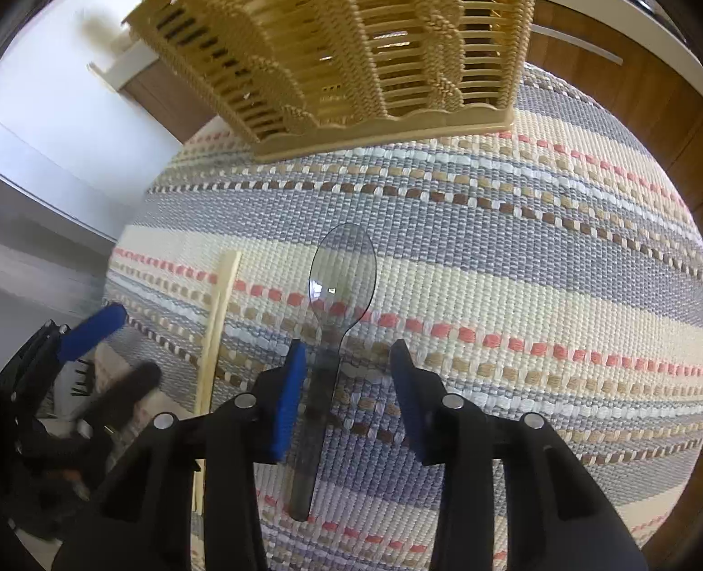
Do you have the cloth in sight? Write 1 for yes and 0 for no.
1
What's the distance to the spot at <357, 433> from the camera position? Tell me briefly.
It's 125 mm away.
